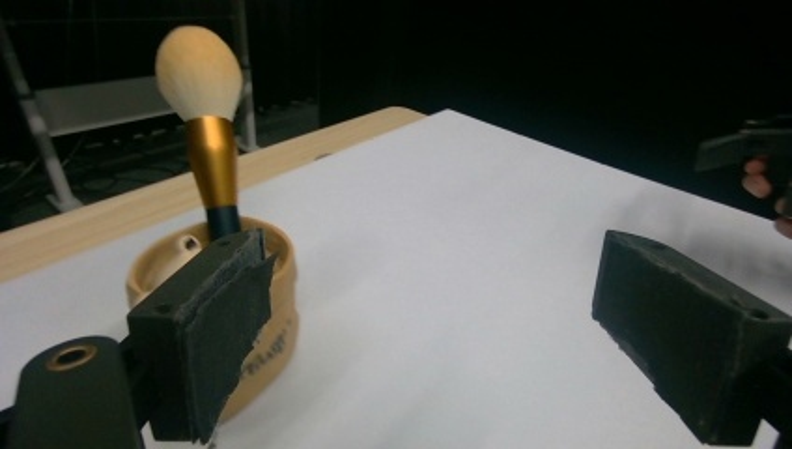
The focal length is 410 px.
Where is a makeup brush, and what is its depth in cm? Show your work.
Pixel: (197, 68)
Edges: (181, 26), (237, 187)
Span in pixels = sqrt((237 - 181)^2 + (187 - 26)^2) = 170 px
Actual span: about 8.8 cm
Depth = focal length * actual span / span in pixels = 410 * 8.8 / 170 = 21.2 cm
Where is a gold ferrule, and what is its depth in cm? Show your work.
Pixel: (210, 131)
Edges: (207, 116), (220, 207)
Span in pixels = sqrt((220 - 207)^2 + (207 - 116)^2) = 92 px
Actual span: about 4.7 cm
Depth = focal length * actual span / span in pixels = 410 * 4.7 / 92 = 20.9 cm
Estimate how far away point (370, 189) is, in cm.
43.0
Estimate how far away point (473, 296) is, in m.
0.32
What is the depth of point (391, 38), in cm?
145.2
